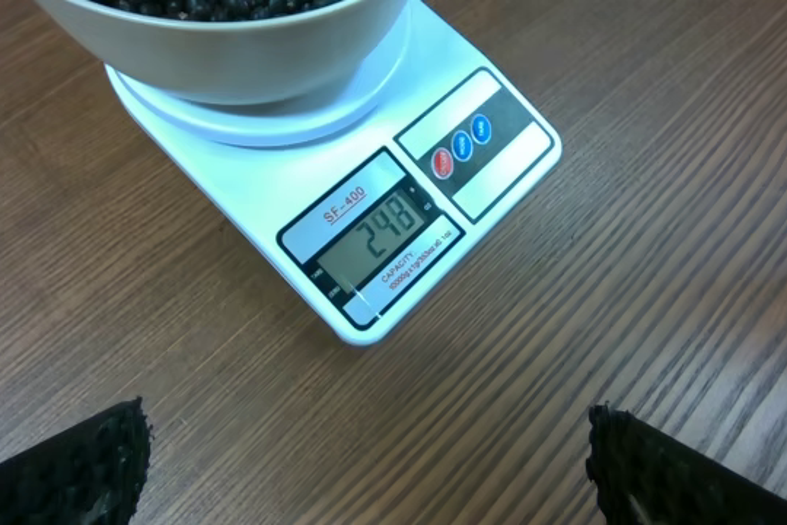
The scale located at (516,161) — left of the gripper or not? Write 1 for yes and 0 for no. 0
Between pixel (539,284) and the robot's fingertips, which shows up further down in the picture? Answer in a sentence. In the picture, the robot's fingertips appear further down.
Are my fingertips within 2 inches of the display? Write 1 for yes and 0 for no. 0
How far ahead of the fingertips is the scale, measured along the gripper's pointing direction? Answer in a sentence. Along the tool axis, the scale sits beyond the tool tip by 6.3 inches.
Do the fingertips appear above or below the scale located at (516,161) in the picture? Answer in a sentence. In the picture, the fingertips are below the scale located at (516,161).
